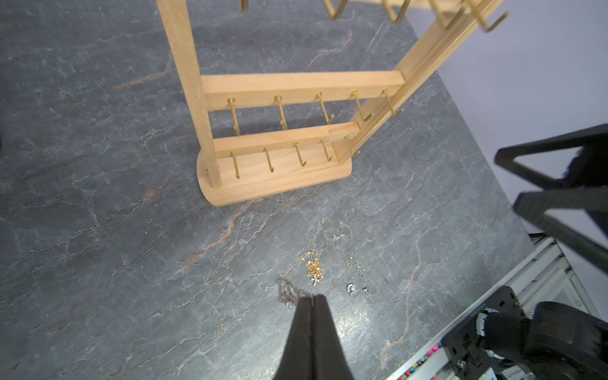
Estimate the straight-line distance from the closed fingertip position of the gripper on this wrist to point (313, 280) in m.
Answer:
0.238

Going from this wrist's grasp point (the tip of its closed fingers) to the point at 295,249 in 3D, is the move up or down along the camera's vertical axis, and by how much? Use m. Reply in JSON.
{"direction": "down", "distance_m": 0.038}

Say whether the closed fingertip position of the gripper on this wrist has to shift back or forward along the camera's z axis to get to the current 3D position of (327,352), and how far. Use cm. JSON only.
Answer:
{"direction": "back", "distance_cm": 3.1}

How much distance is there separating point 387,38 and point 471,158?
0.354m

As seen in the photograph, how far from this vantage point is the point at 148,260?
0.269 meters

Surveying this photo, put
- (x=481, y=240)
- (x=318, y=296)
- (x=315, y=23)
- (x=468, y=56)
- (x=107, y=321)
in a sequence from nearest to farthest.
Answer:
(x=318, y=296), (x=107, y=321), (x=481, y=240), (x=315, y=23), (x=468, y=56)

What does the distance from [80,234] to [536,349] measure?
57.8cm

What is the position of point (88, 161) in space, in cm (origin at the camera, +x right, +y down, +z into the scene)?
(-28.9, -3.2, 28.1)

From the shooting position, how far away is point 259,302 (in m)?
0.290

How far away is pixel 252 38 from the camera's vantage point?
0.422 metres

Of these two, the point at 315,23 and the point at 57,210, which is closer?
the point at 57,210

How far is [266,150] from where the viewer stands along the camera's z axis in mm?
267

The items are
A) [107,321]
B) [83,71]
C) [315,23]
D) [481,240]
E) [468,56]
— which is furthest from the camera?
[468,56]

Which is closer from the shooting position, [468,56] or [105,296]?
[105,296]

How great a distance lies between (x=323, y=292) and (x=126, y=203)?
0.961 ft

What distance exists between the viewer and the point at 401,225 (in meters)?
0.394

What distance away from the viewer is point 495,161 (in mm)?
201

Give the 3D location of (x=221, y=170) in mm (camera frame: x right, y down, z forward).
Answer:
(-127, -24, 317)

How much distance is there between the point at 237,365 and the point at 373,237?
0.852 ft

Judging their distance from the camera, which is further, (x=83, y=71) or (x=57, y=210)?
(x=83, y=71)

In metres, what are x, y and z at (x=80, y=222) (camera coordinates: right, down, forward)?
(-0.276, 0.041, 0.260)

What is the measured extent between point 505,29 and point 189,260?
0.771 m

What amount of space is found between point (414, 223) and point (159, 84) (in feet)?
1.615

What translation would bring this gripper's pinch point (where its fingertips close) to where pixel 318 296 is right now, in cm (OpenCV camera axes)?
(0.5, -0.6, -0.3)

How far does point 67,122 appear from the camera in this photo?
0.288m

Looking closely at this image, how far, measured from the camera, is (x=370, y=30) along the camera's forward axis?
542 mm

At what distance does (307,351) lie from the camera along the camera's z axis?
66mm
